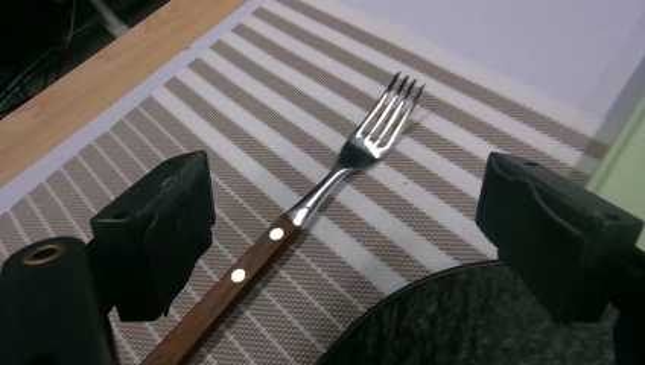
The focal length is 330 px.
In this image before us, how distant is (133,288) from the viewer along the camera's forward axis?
6.8 centimetres

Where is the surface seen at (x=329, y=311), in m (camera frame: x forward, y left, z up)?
(0.157, -0.003, -0.061)

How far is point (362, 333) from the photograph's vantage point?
5.23 inches

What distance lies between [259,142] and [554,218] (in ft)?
0.553

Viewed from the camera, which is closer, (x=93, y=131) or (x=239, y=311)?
(x=239, y=311)

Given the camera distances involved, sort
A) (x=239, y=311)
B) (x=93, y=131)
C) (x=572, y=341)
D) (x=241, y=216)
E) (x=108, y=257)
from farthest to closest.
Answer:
1. (x=93, y=131)
2. (x=241, y=216)
3. (x=239, y=311)
4. (x=572, y=341)
5. (x=108, y=257)

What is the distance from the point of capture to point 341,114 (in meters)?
0.210

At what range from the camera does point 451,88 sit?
0.682 ft

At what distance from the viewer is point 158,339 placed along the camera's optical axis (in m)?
0.162

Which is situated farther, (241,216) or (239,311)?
(241,216)

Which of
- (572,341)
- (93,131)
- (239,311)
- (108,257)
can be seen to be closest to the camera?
(108,257)

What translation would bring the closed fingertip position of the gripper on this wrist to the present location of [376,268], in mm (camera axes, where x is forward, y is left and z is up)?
(56, -22, -47)

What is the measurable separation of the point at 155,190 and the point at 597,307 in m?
0.098

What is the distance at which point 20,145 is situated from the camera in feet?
0.839

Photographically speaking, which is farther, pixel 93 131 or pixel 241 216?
pixel 93 131

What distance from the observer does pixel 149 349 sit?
160 mm

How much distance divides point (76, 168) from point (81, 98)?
0.274 feet

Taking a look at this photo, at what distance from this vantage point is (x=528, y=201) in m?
0.078

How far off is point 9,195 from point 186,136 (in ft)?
0.414

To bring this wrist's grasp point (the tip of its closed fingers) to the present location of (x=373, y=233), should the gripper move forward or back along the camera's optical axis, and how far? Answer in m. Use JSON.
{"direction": "forward", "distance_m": 0.064}

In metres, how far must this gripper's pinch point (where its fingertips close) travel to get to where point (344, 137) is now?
0.097

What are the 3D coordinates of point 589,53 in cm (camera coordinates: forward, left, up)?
(20.6, -16.7, 8.1)

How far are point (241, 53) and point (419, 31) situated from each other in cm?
13.2

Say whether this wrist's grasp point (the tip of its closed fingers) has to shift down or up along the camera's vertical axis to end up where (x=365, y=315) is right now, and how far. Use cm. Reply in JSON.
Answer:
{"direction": "down", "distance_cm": 5.9}

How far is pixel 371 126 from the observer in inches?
7.96

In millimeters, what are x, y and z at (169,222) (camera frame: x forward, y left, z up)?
(75, 35, -9)

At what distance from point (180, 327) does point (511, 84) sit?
0.758 ft
